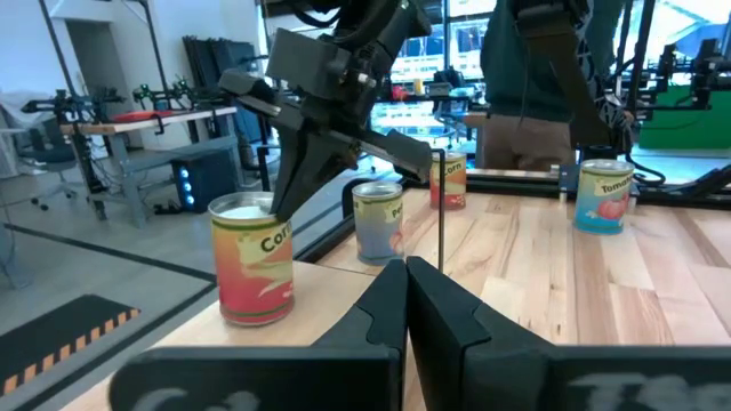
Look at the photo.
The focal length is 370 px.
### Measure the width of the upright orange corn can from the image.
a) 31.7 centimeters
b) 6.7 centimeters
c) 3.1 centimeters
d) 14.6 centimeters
b) 6.7 centimeters

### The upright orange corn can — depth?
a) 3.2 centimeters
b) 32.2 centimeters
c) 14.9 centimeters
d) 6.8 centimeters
b) 32.2 centimeters

